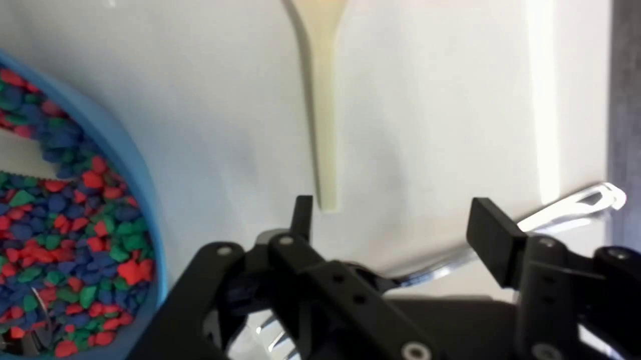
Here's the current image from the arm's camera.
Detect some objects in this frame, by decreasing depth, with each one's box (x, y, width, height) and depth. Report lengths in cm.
1. metal fork: [256, 182, 370, 178]; 20.8 cm
2. wooden spoon: [291, 0, 56, 212]; 16.7 cm
3. blue bowl: [0, 50, 168, 310]; 13.4 cm

